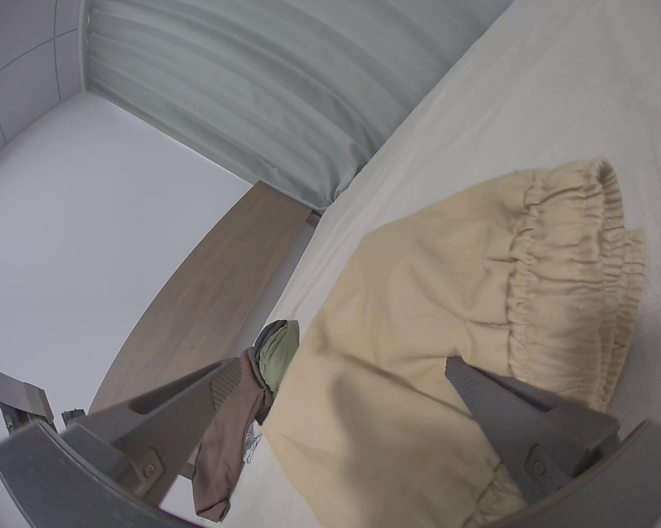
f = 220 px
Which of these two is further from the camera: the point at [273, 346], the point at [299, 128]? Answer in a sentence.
I think the point at [299, 128].
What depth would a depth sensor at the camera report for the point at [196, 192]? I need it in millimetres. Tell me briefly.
1167 millimeters or so.
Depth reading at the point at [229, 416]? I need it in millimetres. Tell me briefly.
Maybe 373 millimeters.
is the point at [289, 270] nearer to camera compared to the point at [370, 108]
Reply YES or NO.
NO
